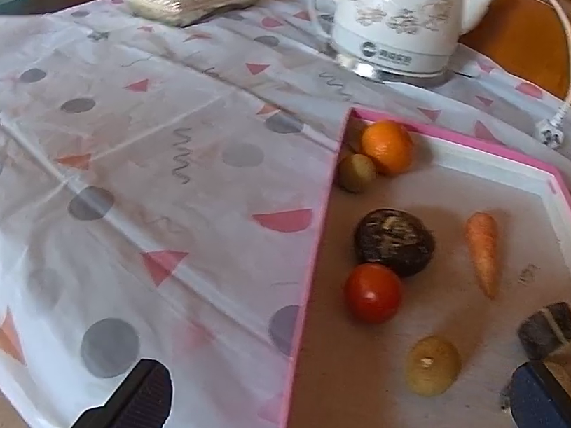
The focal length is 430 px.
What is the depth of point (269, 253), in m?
0.239
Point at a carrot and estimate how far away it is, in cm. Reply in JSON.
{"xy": [485, 253], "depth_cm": 25.6}
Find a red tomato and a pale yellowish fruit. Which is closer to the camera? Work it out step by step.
Red tomato: at (373, 293), depth ≈ 20.2 cm
Pale yellowish fruit: at (432, 365), depth ≈ 18.0 cm
Compare the depths: 18.0 < 20.2
Answer: pale yellowish fruit
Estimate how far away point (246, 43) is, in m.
0.451
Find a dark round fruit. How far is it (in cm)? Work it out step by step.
Location: (394, 242)
Opposite edges: (355, 228), (433, 254)
Size in the image = sqrt((433 - 355)^2 + (254 - 228)^2) = 82 px
Real size ≈ 4.5 cm
Distance = focal length * real size / size in the image = 430 * 4.5 / 82 = 23.6 cm
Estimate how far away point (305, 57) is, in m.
0.450
